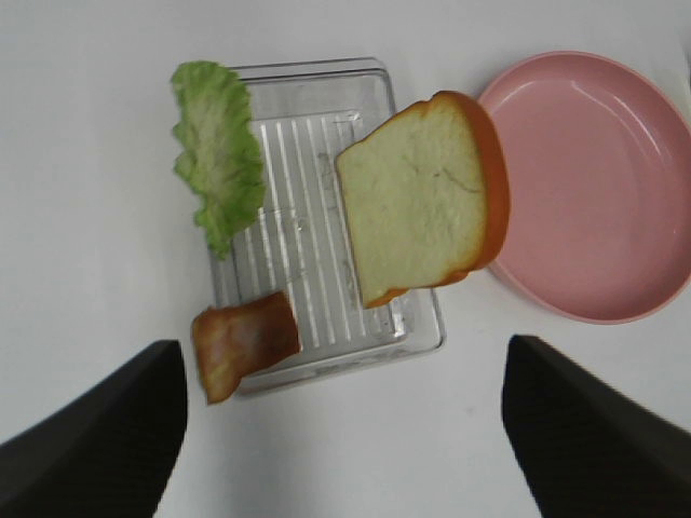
Input: How far are the fingers' ends from the bread slice at pixel [425, 186]? No need to be exact.
Output: 19 centimeters
Input: If the jaws kept going straight ahead, would they pass within 1 centimeter of the tray at pixel [315, 107]?
Output: no
Input: Left/right offset of the plate at pixel [596, 142] with respect to the end effector? No need to be exact.
Output: right: 21 centimeters
Input: Would the tray at pixel [315, 107] remain out ahead of the end effector after it moves 65 centimeters forward?
Output: no
